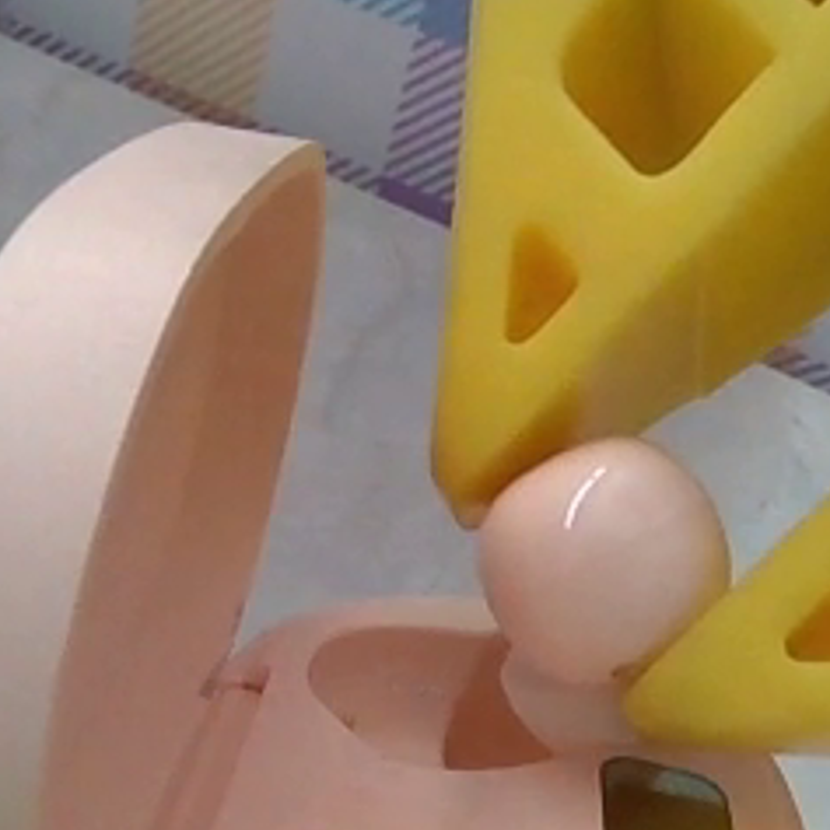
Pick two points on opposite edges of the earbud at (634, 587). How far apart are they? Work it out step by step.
Real size ~ 1.3 cm
Opposite edges: (496, 617), (728, 567)
Size in pixels = sqrt((728 - 496)**2 + (617 - 567)**2) = 237 px
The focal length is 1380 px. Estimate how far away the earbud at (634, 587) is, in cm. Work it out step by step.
Depth = focal length * real size / size in pixels = 1380 * 1.3 / 237 = 7.6 cm
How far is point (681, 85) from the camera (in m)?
0.088
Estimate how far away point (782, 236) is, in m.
0.085
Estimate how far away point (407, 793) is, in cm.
8.2
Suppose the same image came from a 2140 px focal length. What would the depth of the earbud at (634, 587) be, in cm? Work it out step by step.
Depth = focal length * real size / size in pixels = 2140 * 1.3 / 237 = 11.7 cm
